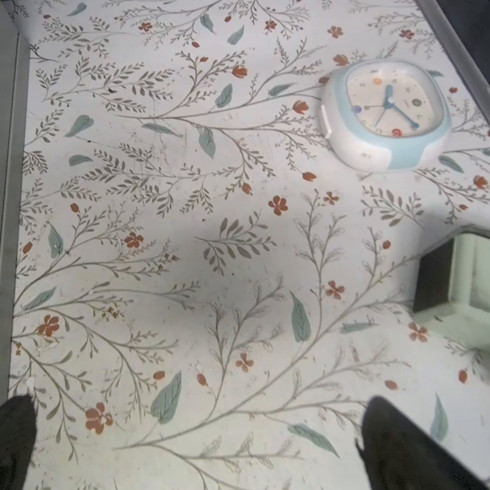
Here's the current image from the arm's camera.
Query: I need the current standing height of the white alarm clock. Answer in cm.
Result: About 4.0 cm
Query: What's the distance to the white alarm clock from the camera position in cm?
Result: About 28.8 cm
